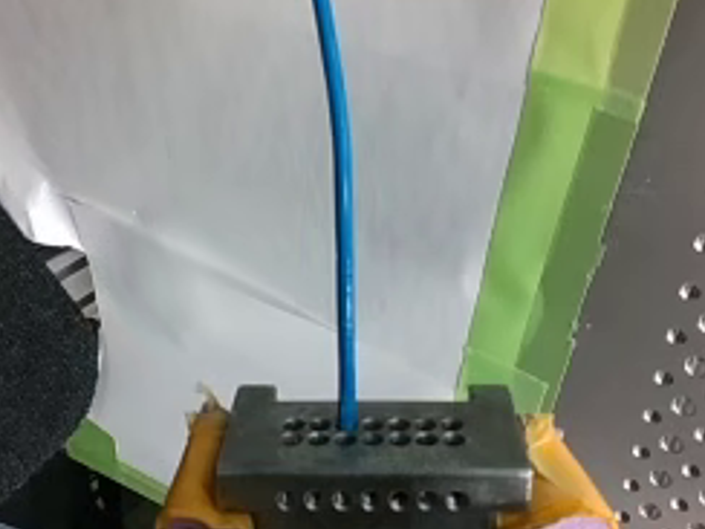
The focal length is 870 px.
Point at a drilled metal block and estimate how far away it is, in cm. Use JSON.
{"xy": [417, 475], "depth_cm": 11.3}
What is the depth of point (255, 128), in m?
0.392
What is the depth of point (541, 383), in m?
0.366
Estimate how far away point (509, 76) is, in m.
0.304
